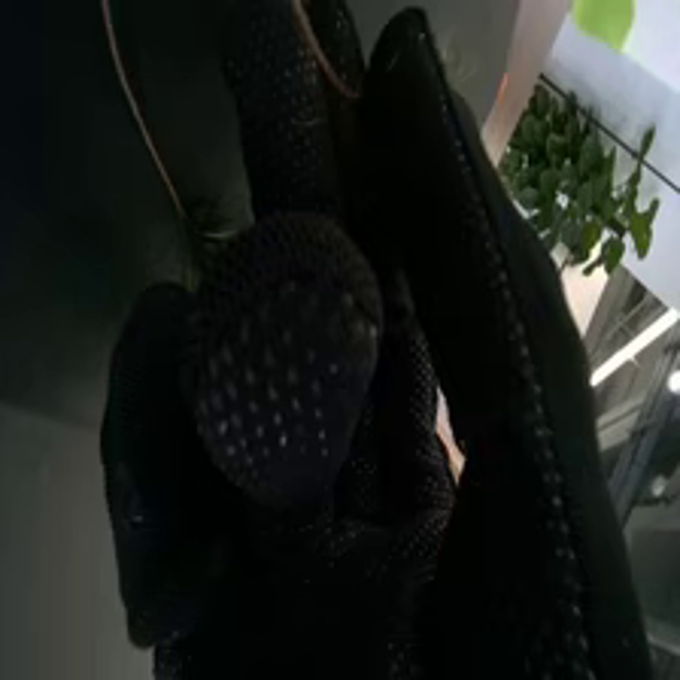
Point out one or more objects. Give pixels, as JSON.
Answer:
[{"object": "thin brown stem", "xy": [141, 113]}]

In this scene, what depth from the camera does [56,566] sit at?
0.463 ft

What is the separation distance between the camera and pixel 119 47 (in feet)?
0.317
